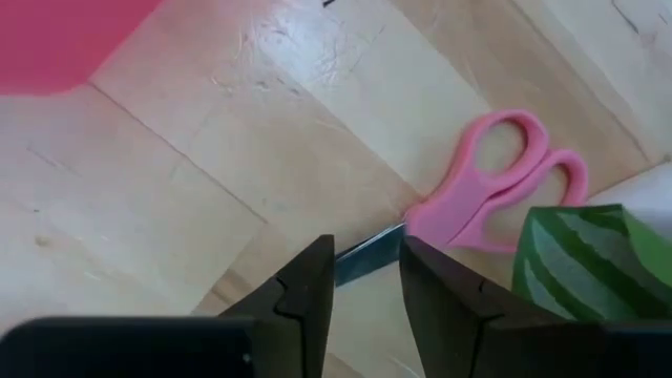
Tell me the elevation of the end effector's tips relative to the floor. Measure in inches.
0.7 inches.
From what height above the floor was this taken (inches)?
4.8 inches.
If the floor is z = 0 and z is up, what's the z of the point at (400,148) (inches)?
0.0 inches.
